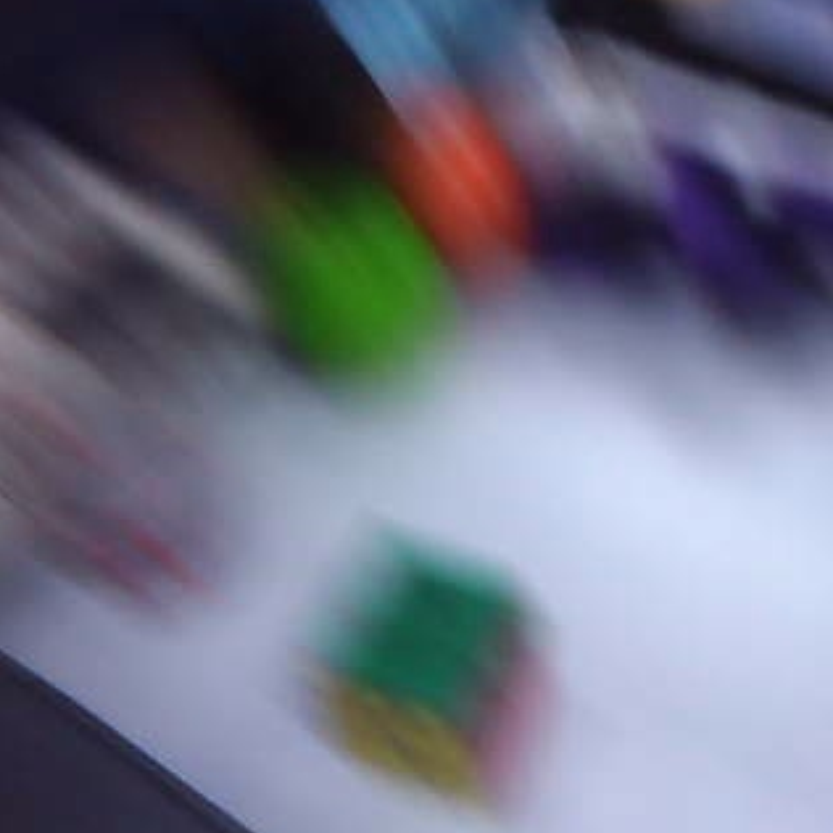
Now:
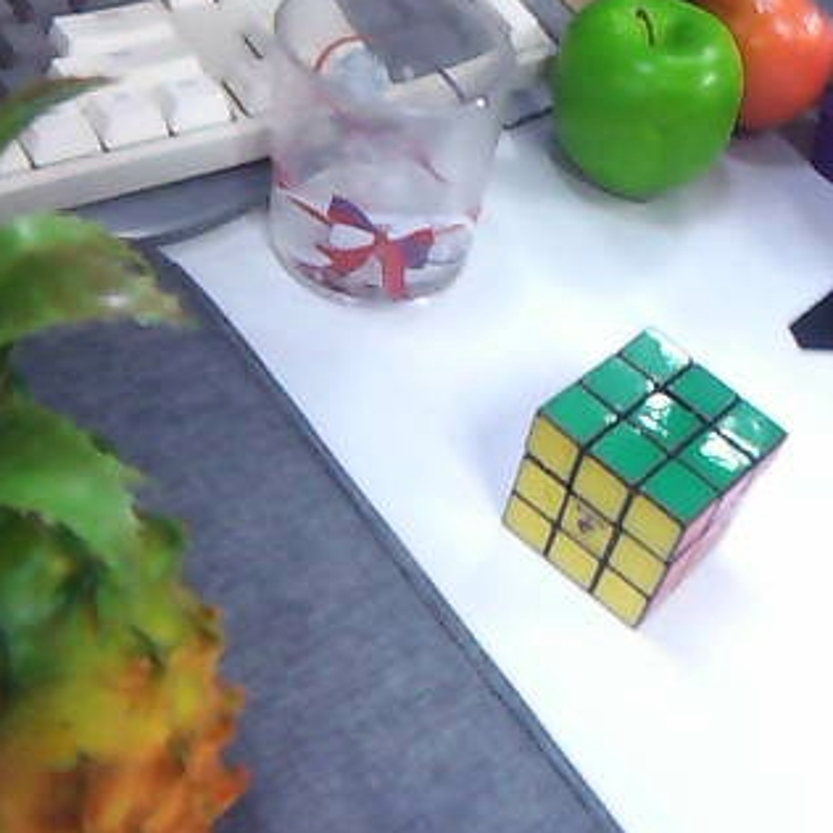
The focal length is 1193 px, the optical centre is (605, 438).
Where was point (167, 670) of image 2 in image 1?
out of view
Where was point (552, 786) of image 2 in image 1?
out of view
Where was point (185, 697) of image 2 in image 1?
out of view
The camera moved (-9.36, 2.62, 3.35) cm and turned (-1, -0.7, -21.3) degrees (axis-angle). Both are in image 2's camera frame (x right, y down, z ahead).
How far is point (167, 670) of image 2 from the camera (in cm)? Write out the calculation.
Same point in image 1: out of view, so can't triangulate
Depth by eye ≈ 20.3 cm
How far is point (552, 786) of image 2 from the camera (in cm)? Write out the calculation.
Same point in image 1: out of view, so can't triangulate
Depth by eye ≈ 30.9 cm
